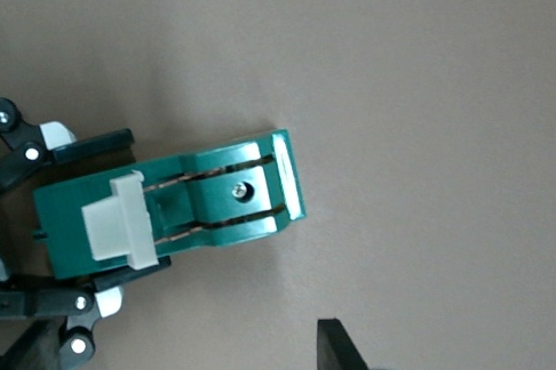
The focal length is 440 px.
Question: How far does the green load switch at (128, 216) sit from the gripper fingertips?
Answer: ~5 cm

